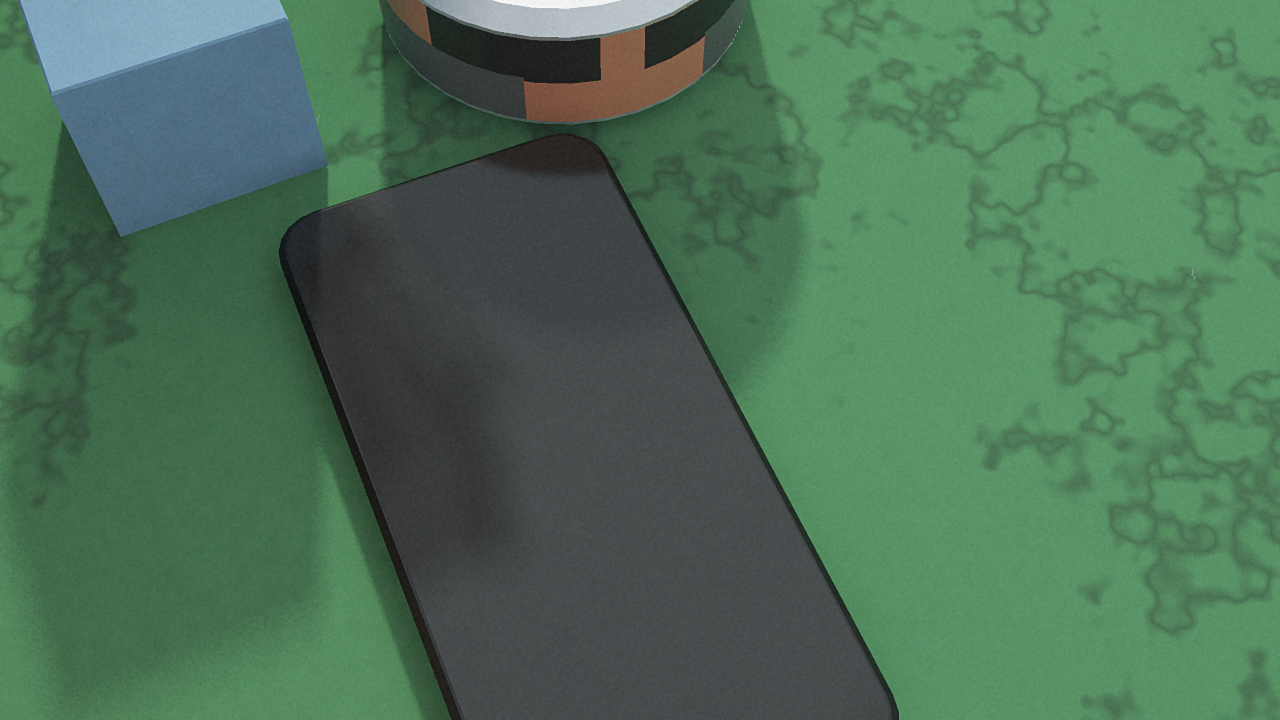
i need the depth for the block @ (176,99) 283 mm
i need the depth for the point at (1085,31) 340 mm
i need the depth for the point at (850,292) 303 mm
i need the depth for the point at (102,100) 275 mm
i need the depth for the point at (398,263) 295 mm
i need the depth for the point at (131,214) 303 mm
